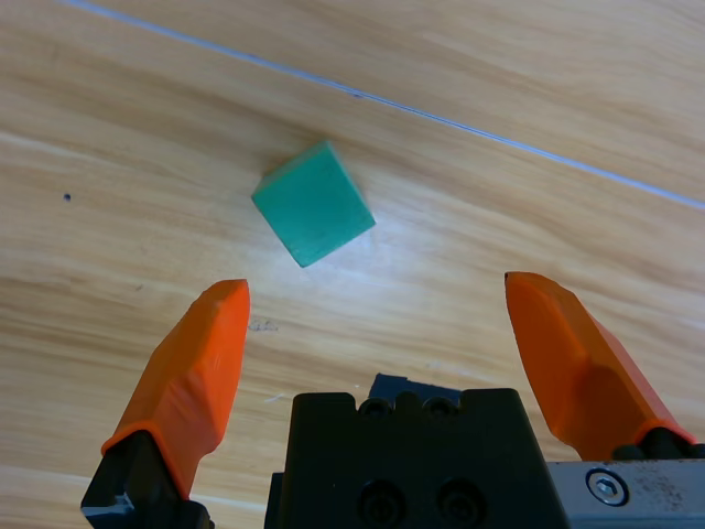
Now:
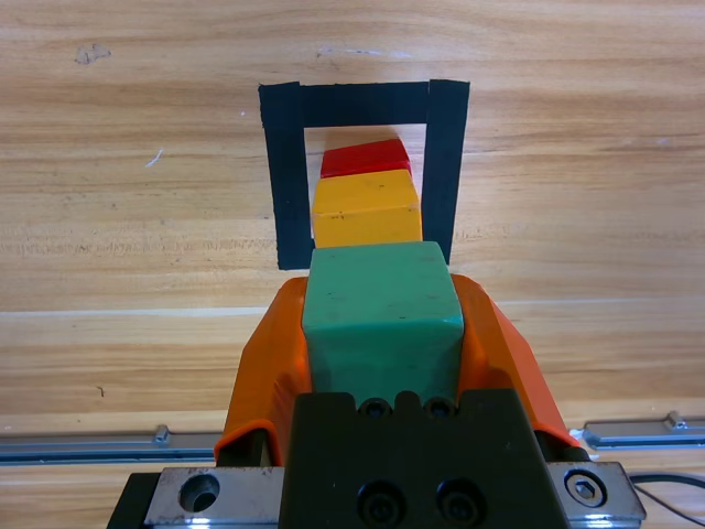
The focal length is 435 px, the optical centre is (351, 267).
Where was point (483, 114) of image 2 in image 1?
hidden
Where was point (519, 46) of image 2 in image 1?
hidden
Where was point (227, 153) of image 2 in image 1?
hidden
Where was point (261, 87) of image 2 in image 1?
[379, 375]
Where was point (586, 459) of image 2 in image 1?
on the gripper
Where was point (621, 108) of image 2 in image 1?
hidden
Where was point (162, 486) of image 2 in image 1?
on the gripper
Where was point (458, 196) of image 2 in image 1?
hidden
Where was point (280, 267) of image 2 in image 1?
hidden
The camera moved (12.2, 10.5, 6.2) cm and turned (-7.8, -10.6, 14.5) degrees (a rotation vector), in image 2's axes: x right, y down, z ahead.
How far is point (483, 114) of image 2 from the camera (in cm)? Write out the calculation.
In image 1: hidden, so can't triangulate
Estimated depth ≈ 21.7 cm
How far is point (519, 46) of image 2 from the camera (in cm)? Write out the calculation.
In image 1: hidden, so can't triangulate
Estimated depth ≈ 20.2 cm
